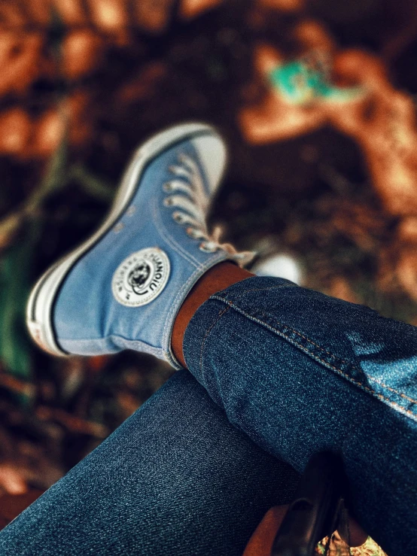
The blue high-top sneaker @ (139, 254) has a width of 10.1 cm.
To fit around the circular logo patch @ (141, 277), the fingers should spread 5.7 cm.
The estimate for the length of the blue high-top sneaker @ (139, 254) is 24.9 cm.
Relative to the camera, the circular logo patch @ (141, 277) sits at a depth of 43.2 cm.
